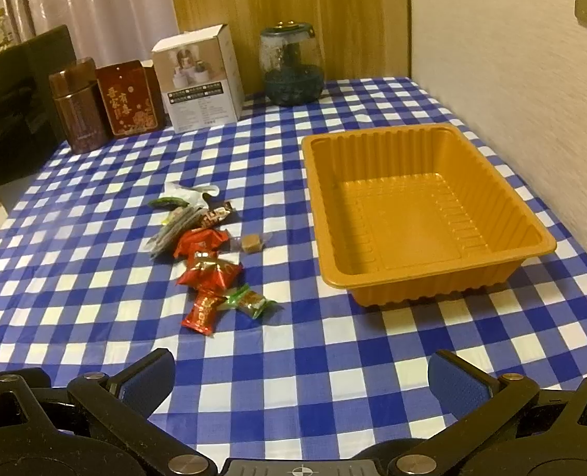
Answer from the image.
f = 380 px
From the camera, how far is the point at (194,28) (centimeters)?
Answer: 73.3 cm
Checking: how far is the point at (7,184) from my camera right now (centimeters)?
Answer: 96.2 cm
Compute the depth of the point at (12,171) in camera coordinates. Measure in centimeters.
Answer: 94.2 cm
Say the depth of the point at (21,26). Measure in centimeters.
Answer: 122.0 cm
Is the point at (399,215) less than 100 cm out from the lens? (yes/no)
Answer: yes
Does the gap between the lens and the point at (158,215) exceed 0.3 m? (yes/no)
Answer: yes
